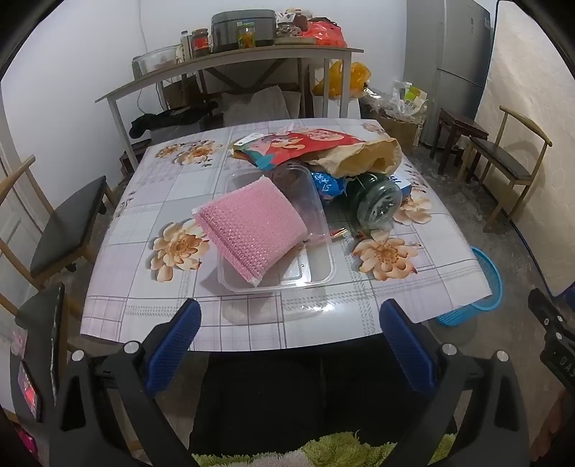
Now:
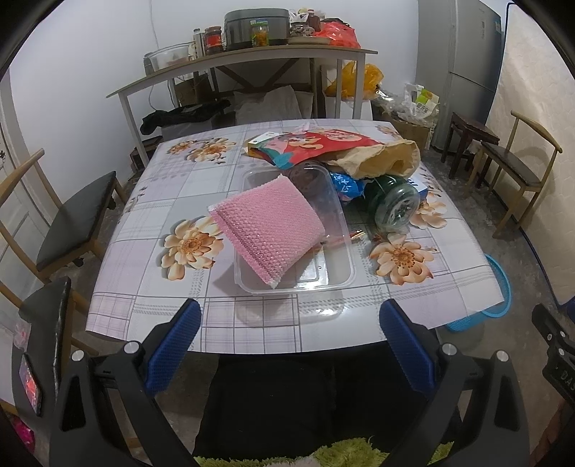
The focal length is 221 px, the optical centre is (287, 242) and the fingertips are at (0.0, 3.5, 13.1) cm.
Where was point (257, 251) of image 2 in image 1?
[238, 251]
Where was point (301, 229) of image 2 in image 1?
[282, 229]
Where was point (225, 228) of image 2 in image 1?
[208, 230]
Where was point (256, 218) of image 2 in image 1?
[237, 219]
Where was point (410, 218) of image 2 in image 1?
[394, 214]
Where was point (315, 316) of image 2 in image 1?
[298, 313]
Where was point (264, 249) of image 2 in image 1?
[245, 249]
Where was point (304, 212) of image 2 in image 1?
[285, 212]
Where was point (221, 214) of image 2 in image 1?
[204, 216]
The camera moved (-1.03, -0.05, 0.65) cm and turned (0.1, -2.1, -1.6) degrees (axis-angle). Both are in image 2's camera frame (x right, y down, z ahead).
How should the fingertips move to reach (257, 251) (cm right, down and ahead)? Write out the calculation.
In image 1: (238, 251)
Lens distortion: small
Without the rotation = (238, 251) rotated by (-0.1, 2.1, 1.6) degrees = (246, 250)
Parallax in x = 246 - 257 = -11 px
Pixels from centre = 246 - 287 = -41 px
Depth = (focal length * move right - pixels from centre * move ahead) / parallax = (221 * (-1.03) - (-41) * 0.65) / (-11) = (-227.63 - (-26.65)) / (-11) = -200.98 / (-11) = 18.3 cm
Right of the camera = (x - centre x) * depth / focal length = (257 - 287) * 18.3 / 221 = -2.5 cm
Down from the camera = (y - centre y) * depth / focal length = (251 - 242) * 18.3 / 221 = 0.7 cm
Offset = (right, down, depth) - fingertips = (-2.5, 0.7, 18.3) - (0.0, 3.5, 13.1) = (-2.5, -2.8, 5.2) cm
Between the fingers? no
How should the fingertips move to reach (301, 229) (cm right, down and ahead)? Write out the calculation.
In image 1: (282, 229)
Lens distortion: small
Without the rotation = (282, 229) rotated by (-0.1, 2.1, 1.6) degrees = (290, 229)
Parallax in x = 290 - 301 = -11 px
Pixels from centre = 290 - 287 = 3 px
Depth = (focal length * move right - pixels from centre * move ahead) / parallax = (221 * (-1.03) - 3 * 0.65) / (-11) = (-227.63 - 1.95) / (-11) = -229.58 / (-11) = 20.9 cm
Right of the camera = (x - centre x) * depth / focal length = (301 - 287) * 20.9 / 221 = 1.3 cm
Down from the camera = (y - centre y) * depth / focal length = (229 - 242) * 20.9 / 221 = -1.2 cm
Offset = (right, down, depth) - fingertips = (1.3, -1.2, 20.9) - (0.0, 3.5, 13.1) = (1.3, -4.7, 7.8) cm
Between the fingers? no
